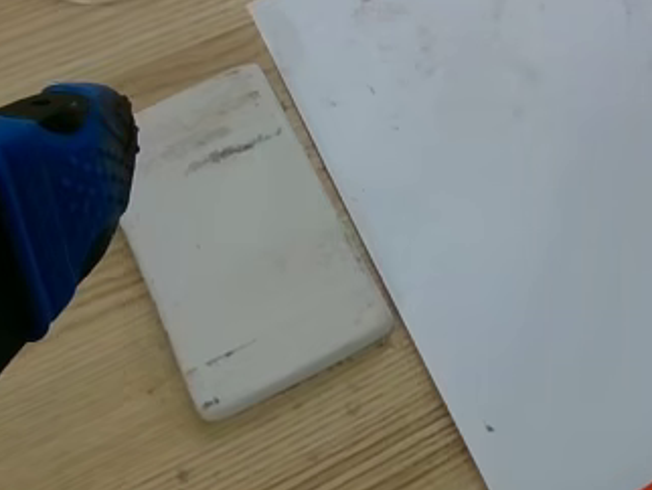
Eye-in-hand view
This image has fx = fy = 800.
* **viewer distance to the white slab at (264, 292) (inches):** 10
* **the white slab at (264, 292) → the white paper sheet at (541, 104) length (inches):** 5
* **the white paper sheet depth estimate (inches):** 11
* **the white slab at (264, 292) size along longest axis (inches):** 4
